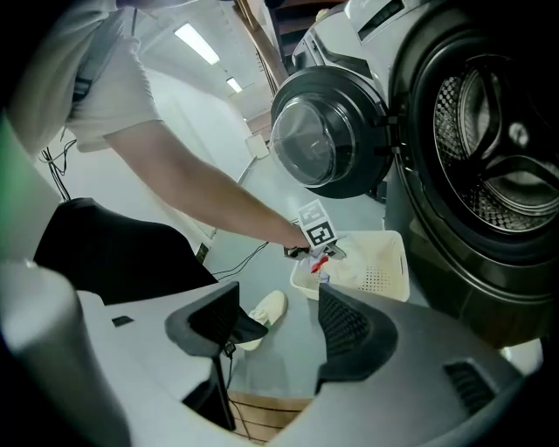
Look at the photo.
Q1. What's the as-the-crow-flies distance from the spot at (301, 276) to the pale shoe at (262, 309)? Answer in a sentence.
A1. I get 21 cm.

Q2. From where this photo was taken, how far away is the pale shoe at (262, 309)? Tell me briefly.
A2. Depth: 45 cm.

Q3. How much further away from here is the basket at (383, 266) than the spot at (344, 106)? Answer in a sentence.
A3. My estimate is 16 cm.

Q4. I'd like the distance from the camera to the spot at (191, 143). Answer in a sentence.
A4. The spot at (191, 143) sits about 114 cm away.

Q5. So how far away from us is the spot at (174, 214) in this picture? Tell me briefly.
A5. 81 cm or so.

Q6. When you look at this picture and think about how far things are from the camera, which would you say is nearer, the spot at (259, 210) or the spot at (301, 276)? Answer in a sentence.
A6. The spot at (259, 210) sits closer.

Q7. Tell me the distance between the camera and the spot at (298, 306). Answer in a sentence.
A7. The camera is 47 cm from the spot at (298, 306).

Q8. depth of the spot at (303, 319)
Tell me briefly.
A8. Roughly 42 cm.

